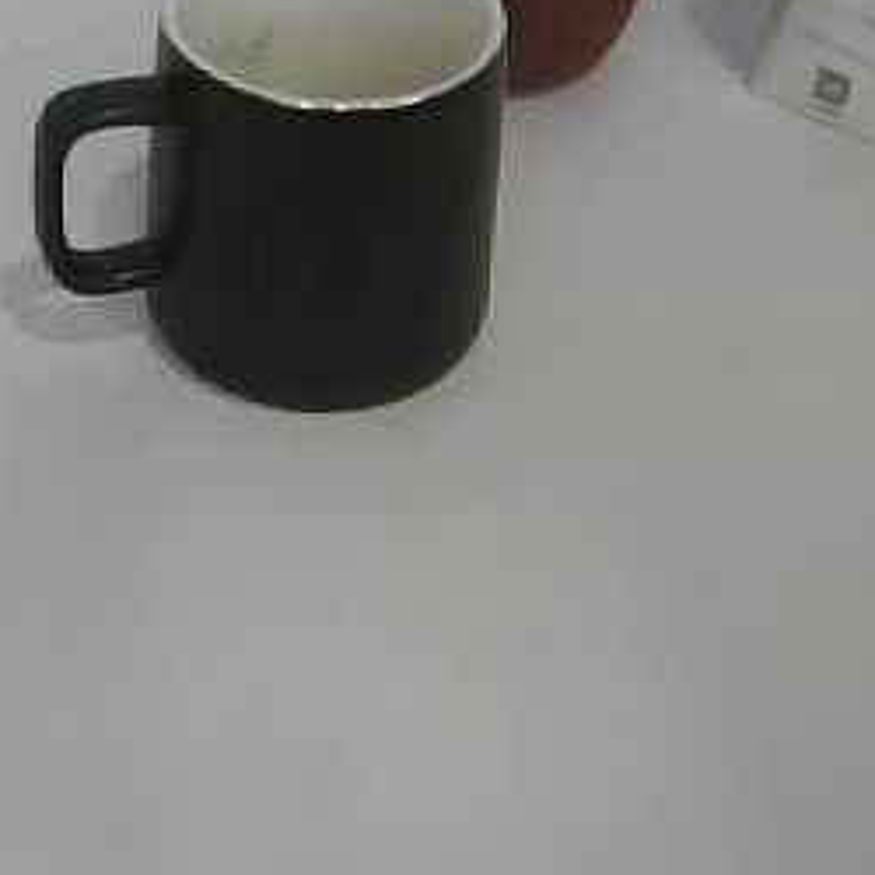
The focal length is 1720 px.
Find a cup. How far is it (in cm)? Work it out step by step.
Pixel: (316, 106)
Edges: (36, 155), (494, 177)
Size in the image = √((494 - 36)² + (177 - 155)²) = 459 px
True size ≈ 10.8 cm
Distance from the camera = focal length × true size / size in the image = 1720 × 10.8 / 459 = 40.5 cm
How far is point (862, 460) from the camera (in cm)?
42.7
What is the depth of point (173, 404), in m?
0.43
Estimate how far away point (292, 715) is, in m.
0.37
